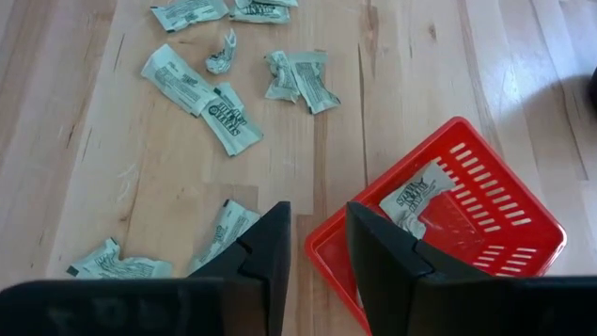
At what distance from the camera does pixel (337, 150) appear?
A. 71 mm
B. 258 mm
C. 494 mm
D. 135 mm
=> B. 258 mm
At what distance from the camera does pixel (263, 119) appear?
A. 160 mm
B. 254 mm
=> B. 254 mm
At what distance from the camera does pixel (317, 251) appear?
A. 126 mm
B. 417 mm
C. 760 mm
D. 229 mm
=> D. 229 mm
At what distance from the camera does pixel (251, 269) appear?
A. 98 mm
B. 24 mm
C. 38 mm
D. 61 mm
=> D. 61 mm
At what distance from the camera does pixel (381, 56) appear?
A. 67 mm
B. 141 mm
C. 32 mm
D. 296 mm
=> D. 296 mm
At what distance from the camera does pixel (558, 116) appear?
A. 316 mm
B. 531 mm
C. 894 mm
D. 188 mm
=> A. 316 mm
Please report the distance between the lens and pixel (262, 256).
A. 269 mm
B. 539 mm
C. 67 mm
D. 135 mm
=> C. 67 mm
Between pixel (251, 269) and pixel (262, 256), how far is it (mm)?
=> 7 mm
